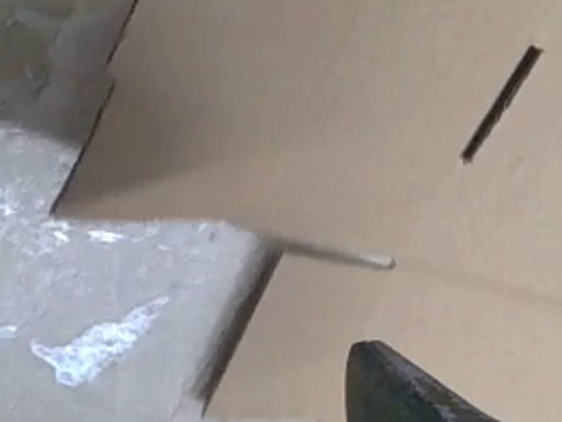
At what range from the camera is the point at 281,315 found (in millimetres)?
222

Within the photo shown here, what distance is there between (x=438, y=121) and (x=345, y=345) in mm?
61

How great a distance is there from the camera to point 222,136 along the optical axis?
189mm

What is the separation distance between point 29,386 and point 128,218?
43 millimetres

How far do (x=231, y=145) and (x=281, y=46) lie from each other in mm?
22

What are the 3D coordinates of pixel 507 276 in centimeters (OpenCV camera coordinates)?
(5.9, 1.7, 25.1)

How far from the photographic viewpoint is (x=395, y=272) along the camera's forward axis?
23.2 cm

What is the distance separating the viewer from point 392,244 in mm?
227

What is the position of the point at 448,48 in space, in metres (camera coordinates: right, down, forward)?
(0.036, -0.035, 0.207)

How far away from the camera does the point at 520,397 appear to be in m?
0.279

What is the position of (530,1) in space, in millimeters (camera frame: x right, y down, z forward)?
(55, -46, 211)

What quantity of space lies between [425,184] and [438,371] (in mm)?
62

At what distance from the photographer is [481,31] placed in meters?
0.209

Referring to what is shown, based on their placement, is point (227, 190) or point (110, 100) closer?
point (110, 100)

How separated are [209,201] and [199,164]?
1.1cm

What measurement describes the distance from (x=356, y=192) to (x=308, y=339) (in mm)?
41

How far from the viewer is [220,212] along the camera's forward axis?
7.87 inches

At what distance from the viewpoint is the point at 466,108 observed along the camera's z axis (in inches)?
8.50

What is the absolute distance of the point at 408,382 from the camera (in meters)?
0.122
